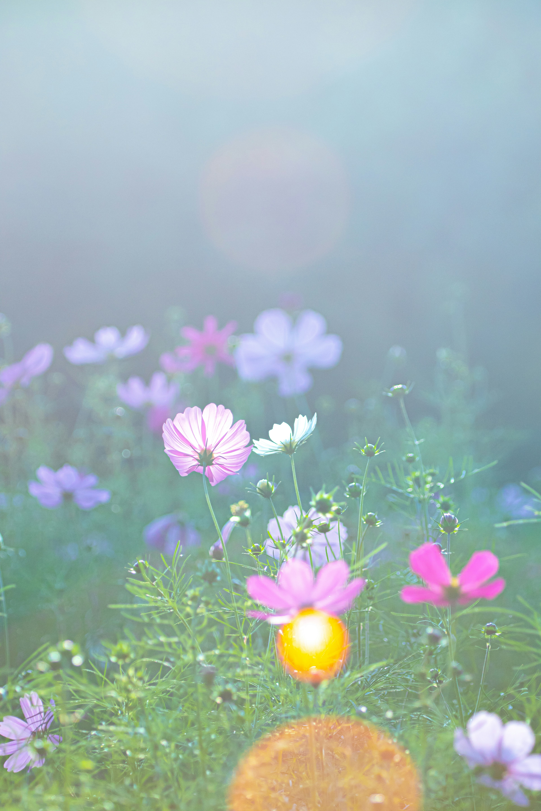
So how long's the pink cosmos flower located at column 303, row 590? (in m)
0.073
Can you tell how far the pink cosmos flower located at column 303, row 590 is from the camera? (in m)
0.494
